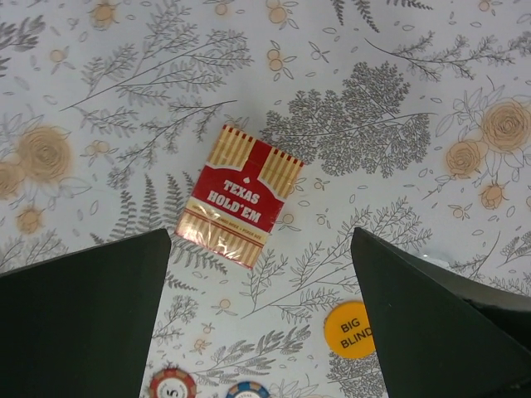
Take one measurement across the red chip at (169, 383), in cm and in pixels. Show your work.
Real size ~ 3.8 cm
Opposite edges: (150, 383), (195, 383)
Size in the image = 195 - 150 = 45 px
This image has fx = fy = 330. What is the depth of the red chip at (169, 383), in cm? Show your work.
Depth = focal length * real size / size in the image = 330 * 3.8 / 45 = 27.9 cm
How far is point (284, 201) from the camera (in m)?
0.24
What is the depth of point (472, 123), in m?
0.25
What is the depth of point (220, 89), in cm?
25.1
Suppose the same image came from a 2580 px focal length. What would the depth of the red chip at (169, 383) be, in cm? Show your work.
Depth = focal length * real size / size in the image = 2580 * 3.8 / 45 = 217.9 cm
